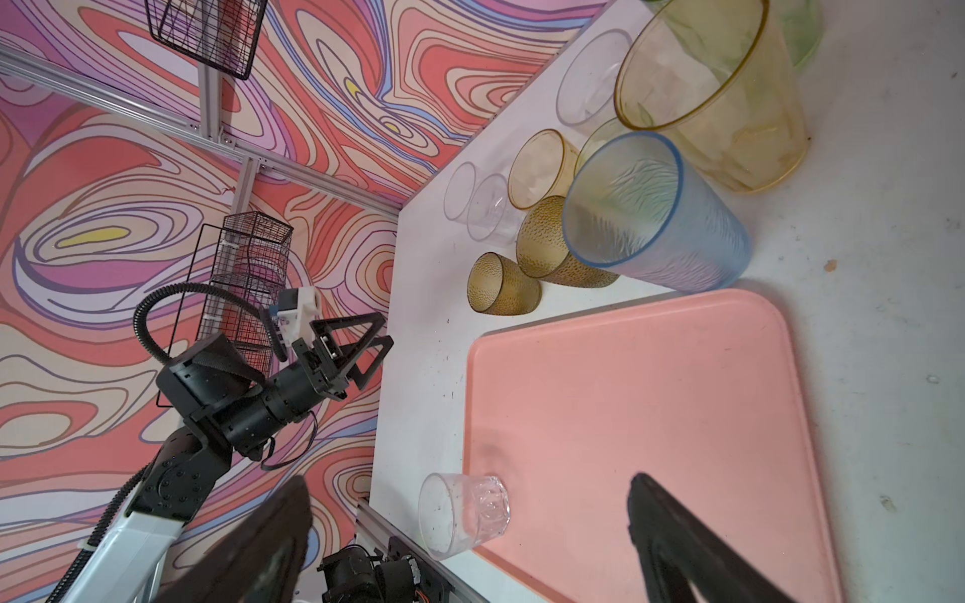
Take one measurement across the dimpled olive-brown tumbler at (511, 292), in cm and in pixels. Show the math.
Physical size ≈ 9.7 cm
Opposite edges: (469, 275), (538, 303)
Size in the image = √((538 − 469)² + (303 − 275)²) = 74 px
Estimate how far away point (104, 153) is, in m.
0.672
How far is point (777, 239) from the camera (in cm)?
25.9
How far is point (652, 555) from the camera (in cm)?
8.6
